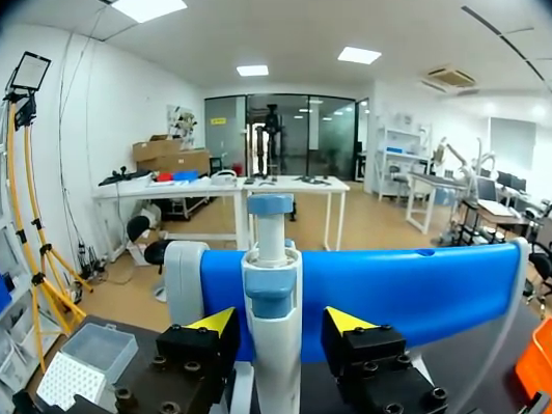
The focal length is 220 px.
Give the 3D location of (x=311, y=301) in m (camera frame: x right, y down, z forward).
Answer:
(0.019, 0.049, 0.106)

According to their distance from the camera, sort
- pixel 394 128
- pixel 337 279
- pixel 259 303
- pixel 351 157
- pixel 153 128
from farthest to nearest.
pixel 351 157, pixel 394 128, pixel 153 128, pixel 337 279, pixel 259 303

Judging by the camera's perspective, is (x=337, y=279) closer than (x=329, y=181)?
Yes

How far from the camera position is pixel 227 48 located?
2769mm

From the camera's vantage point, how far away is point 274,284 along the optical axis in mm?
74

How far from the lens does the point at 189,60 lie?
3.04 metres

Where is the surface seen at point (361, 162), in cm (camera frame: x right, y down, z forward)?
(222.8, -120.4, 541.5)

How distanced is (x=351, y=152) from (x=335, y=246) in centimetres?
396.3

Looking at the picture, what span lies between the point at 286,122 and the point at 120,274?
195.38 inches

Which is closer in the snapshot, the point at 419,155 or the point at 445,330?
the point at 445,330

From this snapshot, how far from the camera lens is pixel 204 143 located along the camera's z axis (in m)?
5.57

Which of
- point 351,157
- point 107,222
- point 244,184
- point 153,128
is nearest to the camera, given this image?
point 244,184

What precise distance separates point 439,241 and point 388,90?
3.18m

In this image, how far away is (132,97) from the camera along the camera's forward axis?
235.9 cm

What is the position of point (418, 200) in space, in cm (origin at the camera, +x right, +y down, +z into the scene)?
(293.2, -19.3, 387.6)

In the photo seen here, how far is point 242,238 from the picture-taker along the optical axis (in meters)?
1.76

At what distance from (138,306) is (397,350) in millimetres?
1789

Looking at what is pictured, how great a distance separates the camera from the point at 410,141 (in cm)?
385.4

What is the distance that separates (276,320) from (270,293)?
0.01m

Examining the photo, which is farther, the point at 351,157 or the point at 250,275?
the point at 351,157

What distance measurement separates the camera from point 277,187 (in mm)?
1593

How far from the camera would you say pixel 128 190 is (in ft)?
5.29

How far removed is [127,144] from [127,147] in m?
0.04
